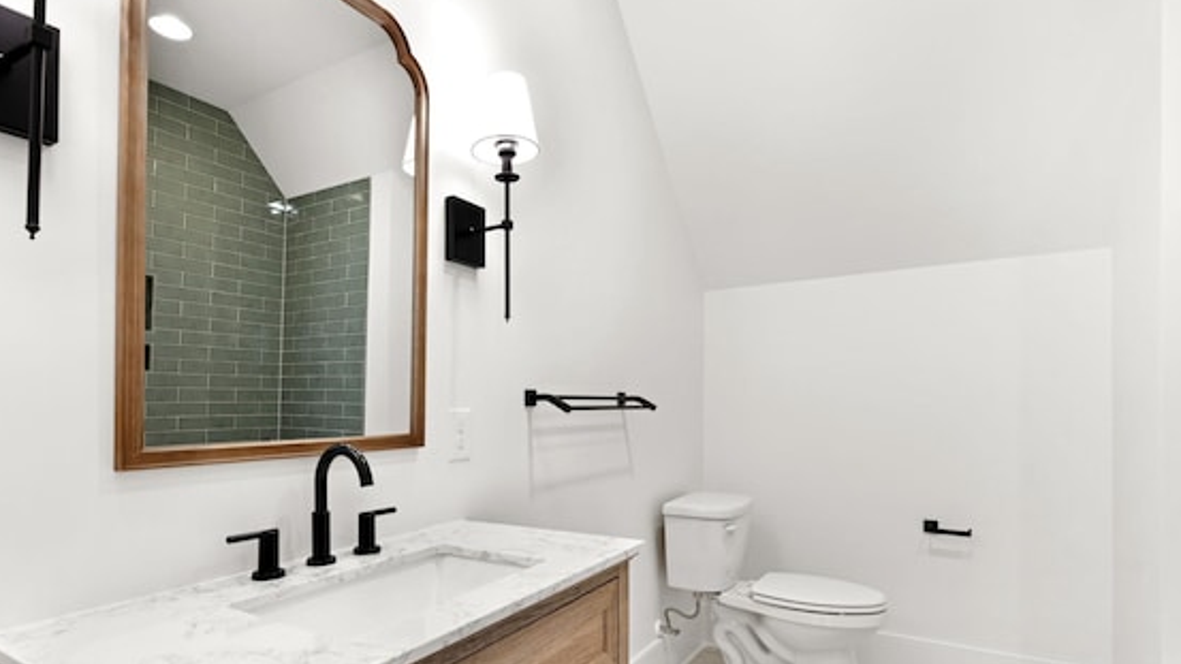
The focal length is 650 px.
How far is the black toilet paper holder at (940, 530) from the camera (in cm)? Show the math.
Edge pixels: (921, 526), (973, 530)
Physical size: about 20.9 cm
Size in pixels = sqrt((973 - 921)^2 + (530 - 526)^2) = 52 px
Depth = focal length * physical size / size in pixels = 650 * 20.9 / 52 = 261.2 cm
